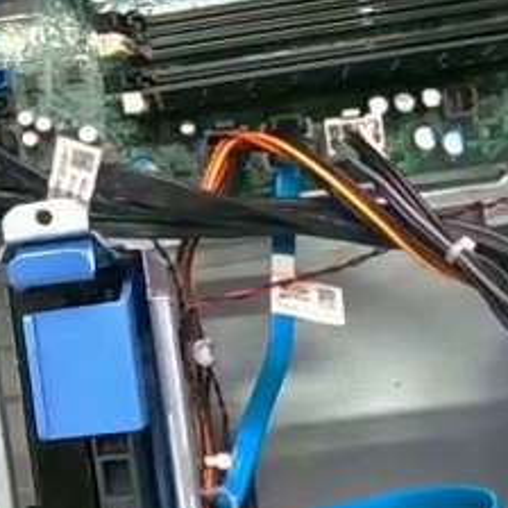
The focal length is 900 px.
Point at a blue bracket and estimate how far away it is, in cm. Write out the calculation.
Location: (85, 348)
Opposite edges: (64, 240), (103, 433)
Size in the image = √((103 - 64)² + (433 - 240)²) = 197 px
Actual size ≈ 4.0 cm
Distance = focal length × actual size / size in the image = 900 × 4.0 / 197 = 18.3 cm
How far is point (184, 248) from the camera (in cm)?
27.0
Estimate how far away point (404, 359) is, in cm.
33.4
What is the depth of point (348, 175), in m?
0.264
